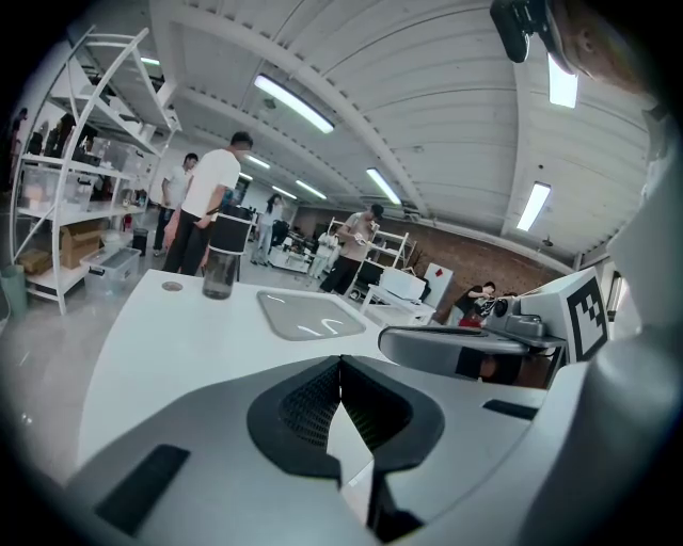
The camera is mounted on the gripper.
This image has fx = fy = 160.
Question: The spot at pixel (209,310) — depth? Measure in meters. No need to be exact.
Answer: The depth is 0.32 meters.

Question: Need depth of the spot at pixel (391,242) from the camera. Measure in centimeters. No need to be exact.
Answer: About 425 centimeters.

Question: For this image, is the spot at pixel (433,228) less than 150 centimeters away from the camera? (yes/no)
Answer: No.

